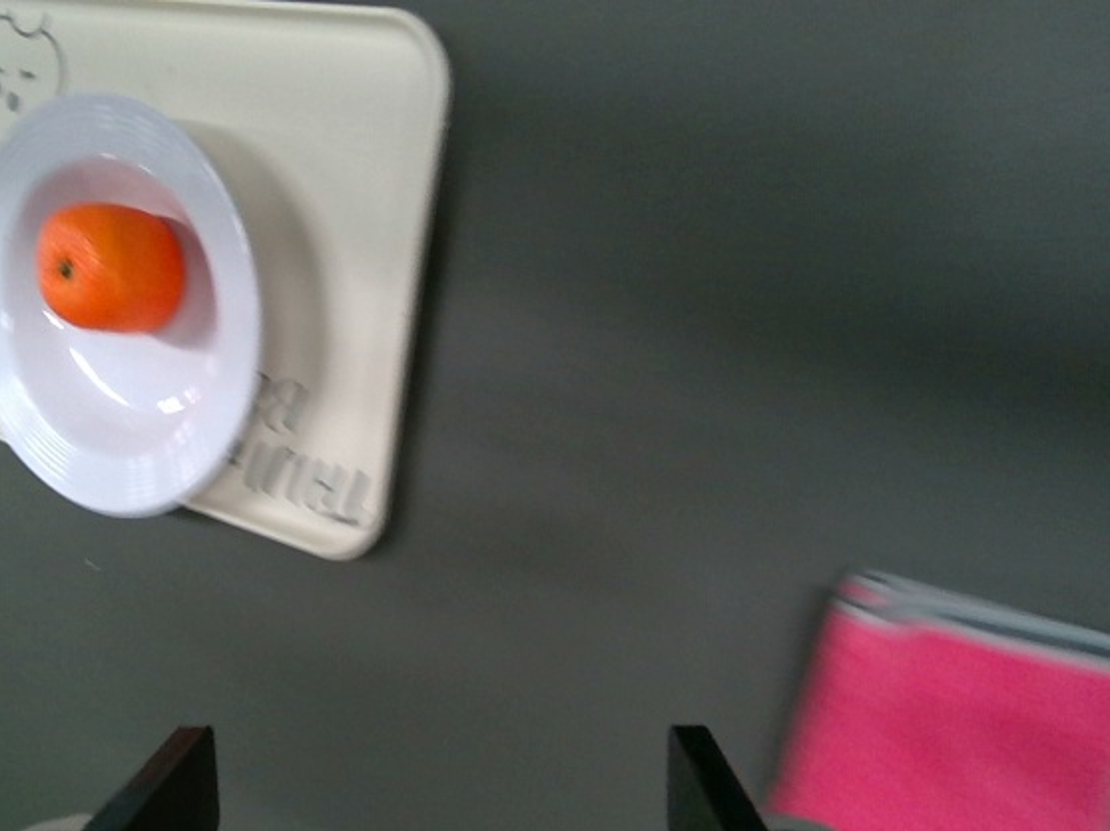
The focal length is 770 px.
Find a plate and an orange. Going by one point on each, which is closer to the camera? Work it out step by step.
Plate: pixel (124, 419), depth ≈ 45.9 cm
Orange: pixel (110, 260), depth ≈ 38.4 cm
Comparison: 38.4 < 45.9
Closer: orange
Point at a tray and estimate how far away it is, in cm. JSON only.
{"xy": [315, 104], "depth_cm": 38.3}
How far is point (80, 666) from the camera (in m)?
0.54
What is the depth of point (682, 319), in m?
0.33
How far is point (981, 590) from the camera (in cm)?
30.5
